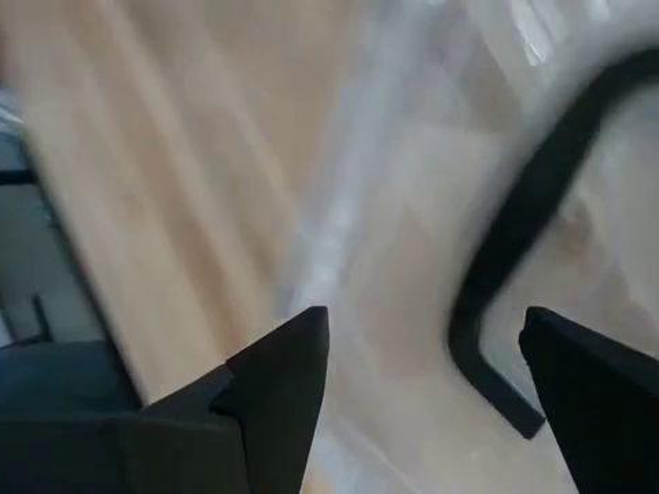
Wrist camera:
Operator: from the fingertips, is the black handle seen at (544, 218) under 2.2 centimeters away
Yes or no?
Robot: no
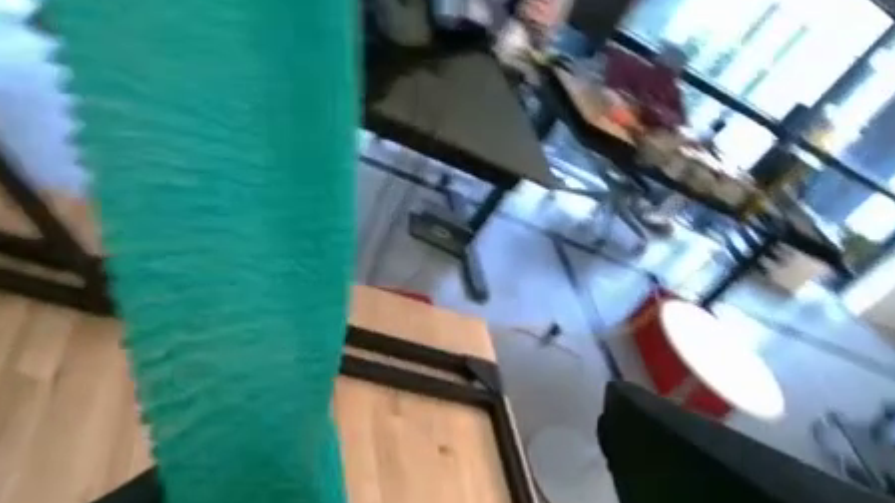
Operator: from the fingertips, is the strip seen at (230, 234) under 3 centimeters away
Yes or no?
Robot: no
